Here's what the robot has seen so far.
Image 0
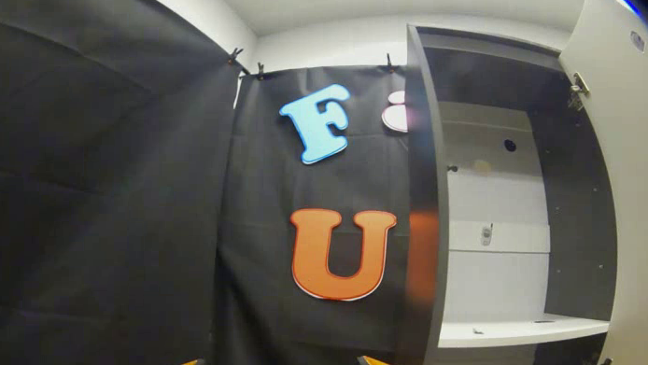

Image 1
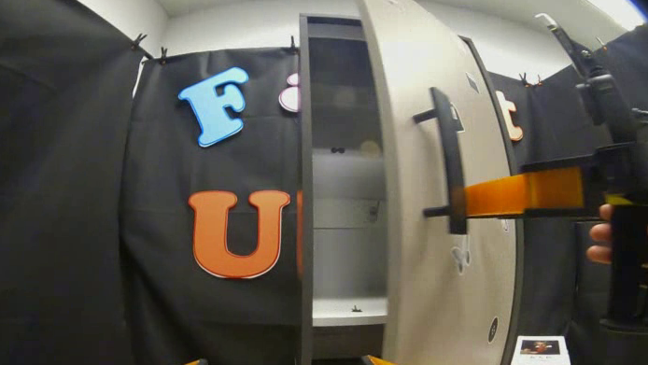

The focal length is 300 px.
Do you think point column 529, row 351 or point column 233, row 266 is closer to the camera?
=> Point column 529, row 351
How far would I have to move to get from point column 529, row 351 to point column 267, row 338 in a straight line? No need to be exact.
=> About 73 cm
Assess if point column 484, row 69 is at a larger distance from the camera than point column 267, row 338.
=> Nope
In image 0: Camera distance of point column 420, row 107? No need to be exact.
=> About 49 cm
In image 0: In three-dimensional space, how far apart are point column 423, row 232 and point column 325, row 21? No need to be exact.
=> About 223 cm
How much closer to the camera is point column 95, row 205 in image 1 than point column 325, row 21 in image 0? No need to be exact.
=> 138 cm
